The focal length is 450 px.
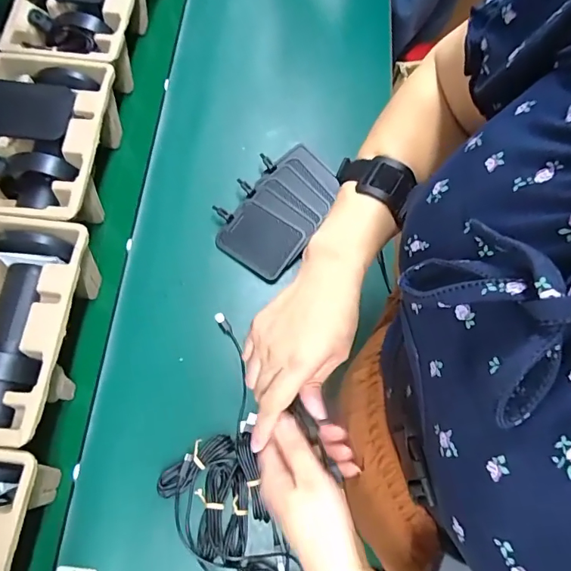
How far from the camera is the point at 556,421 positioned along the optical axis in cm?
16.0

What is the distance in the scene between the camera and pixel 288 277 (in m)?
0.584

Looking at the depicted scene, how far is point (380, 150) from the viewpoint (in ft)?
1.179

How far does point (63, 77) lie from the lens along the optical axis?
569 millimetres

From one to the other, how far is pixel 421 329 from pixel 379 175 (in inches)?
6.38

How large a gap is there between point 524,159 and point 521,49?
0.078m

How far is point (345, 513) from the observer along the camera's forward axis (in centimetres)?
29.4

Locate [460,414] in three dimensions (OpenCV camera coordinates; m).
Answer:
(0.077, 0.057, 0.196)

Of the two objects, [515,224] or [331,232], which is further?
[331,232]

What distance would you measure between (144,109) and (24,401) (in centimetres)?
48.8

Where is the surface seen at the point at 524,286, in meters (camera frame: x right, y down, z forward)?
(0.090, 0.001, 0.171)

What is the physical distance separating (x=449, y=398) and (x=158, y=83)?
707 millimetres

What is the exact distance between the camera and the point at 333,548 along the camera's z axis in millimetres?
279

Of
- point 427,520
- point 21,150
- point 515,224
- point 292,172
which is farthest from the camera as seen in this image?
point 292,172

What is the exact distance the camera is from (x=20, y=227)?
480 millimetres

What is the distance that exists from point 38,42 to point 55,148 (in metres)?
0.184

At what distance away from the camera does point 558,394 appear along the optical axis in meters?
0.162

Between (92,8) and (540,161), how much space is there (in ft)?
2.120

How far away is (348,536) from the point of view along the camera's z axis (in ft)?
0.932

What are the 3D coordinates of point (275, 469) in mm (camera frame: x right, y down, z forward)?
(-7, 134, 322)

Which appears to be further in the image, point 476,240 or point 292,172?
point 292,172

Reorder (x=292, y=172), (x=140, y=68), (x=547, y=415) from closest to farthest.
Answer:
1. (x=547, y=415)
2. (x=292, y=172)
3. (x=140, y=68)

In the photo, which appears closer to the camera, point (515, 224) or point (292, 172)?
point (515, 224)
